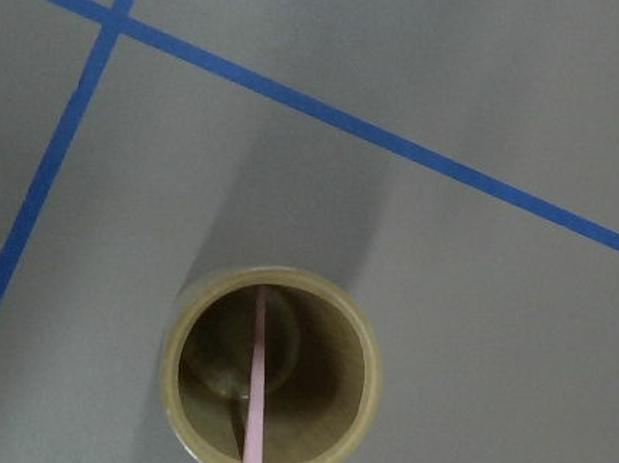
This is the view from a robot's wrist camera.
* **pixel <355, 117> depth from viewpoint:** 0.386 m
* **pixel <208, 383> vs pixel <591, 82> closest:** pixel <208, 383>
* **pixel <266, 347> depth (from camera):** 0.363 m
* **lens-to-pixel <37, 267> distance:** 0.348 m
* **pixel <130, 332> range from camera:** 0.356 m
